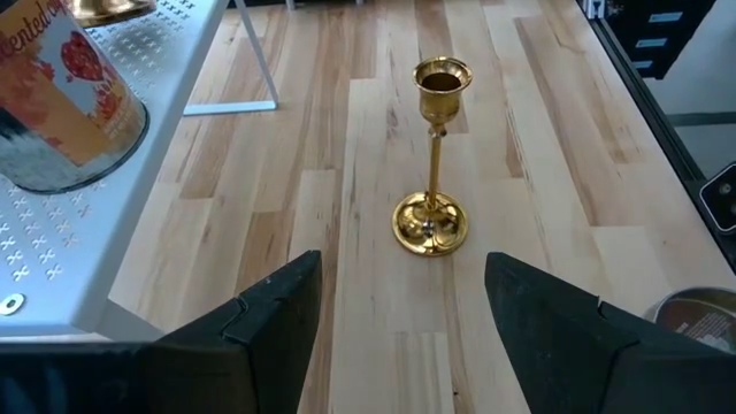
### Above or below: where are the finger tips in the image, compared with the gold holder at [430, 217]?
below

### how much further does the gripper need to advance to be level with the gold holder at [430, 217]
20.6 cm

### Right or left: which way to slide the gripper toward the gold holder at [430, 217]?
right

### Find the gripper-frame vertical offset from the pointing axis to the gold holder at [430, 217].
down 6.1 cm

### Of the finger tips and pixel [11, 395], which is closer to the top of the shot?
the finger tips

